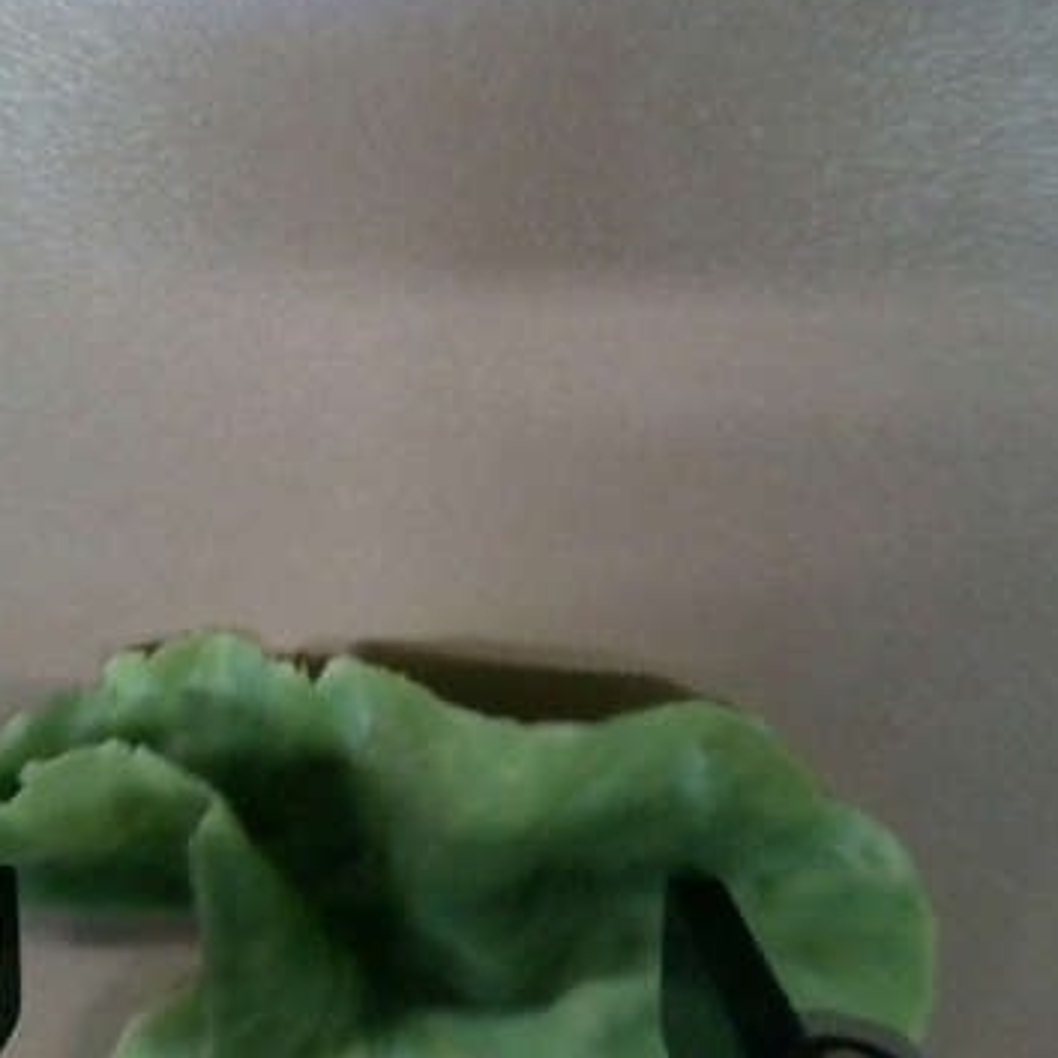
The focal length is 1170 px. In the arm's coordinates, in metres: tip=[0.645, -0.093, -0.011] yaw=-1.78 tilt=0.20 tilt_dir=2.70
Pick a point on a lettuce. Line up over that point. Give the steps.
Lettuce: pixel (421, 882)
Spot straight below the gripper: (341, 937)
Gap right in the image: about 0.013 m
Gap up in the image: about 0.021 m
Image right, in the arm's axes = (cos(yaw), sin(yaw)) = (cos(-1.78), sin(-1.78)) = (-0.208, -0.978)
Image up, in the arm's axes = (-sin(yaw), cos(yaw)) = (0.978, -0.208)
Move = gap right * image right + gap up * image up = 0.013 * (-0.208, -0.978) + 0.021 * (0.978, -0.208) = (0.018, -0.017) m
New position = tip + move = (0.645, -0.093) + (0.018, -0.017) = (0.663, -0.110) m
Distance to move = sqrt(0.018^2 + (-0.017)^2) = 0.025 m
Already lined up (within 0.02 m)? 0.025 >= 0.02, so no
